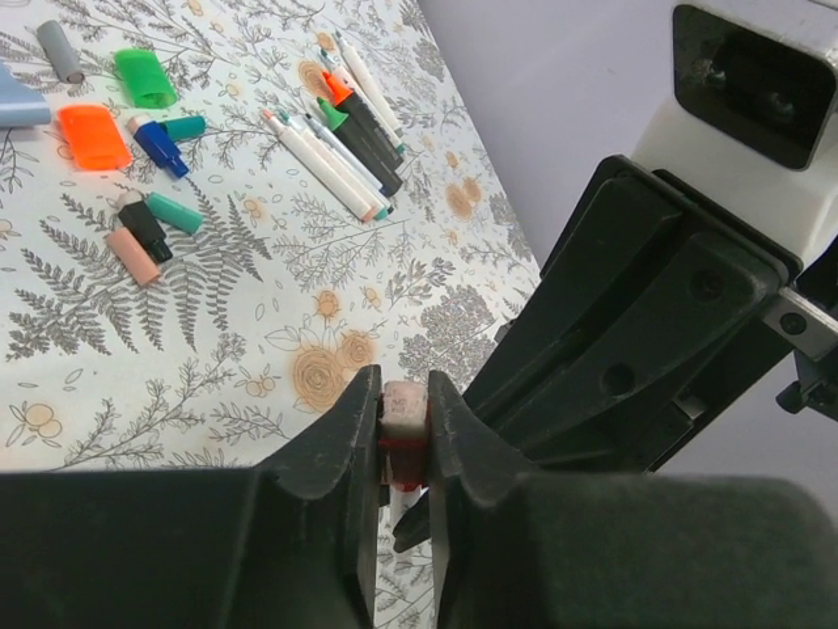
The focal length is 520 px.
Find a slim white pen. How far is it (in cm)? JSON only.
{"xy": [297, 147], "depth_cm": 38.3}
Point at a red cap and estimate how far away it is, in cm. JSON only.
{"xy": [342, 92], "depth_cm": 43.6}
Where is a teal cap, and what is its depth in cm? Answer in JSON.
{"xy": [166, 210], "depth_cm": 28.8}
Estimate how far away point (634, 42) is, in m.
0.55
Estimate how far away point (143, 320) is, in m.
0.27
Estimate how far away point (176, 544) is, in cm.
3.1
